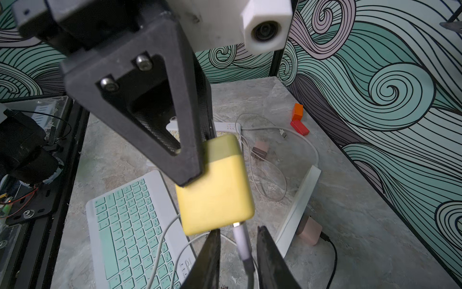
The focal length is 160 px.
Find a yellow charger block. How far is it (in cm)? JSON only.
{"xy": [215, 185], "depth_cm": 9.2}
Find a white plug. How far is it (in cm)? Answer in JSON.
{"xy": [241, 240], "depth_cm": 9.2}
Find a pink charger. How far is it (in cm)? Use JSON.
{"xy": [309, 230], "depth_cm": 34.6}
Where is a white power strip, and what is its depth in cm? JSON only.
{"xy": [297, 202], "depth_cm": 38.9}
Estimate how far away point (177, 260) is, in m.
0.300
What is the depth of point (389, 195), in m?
0.439
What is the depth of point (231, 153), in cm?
9.5
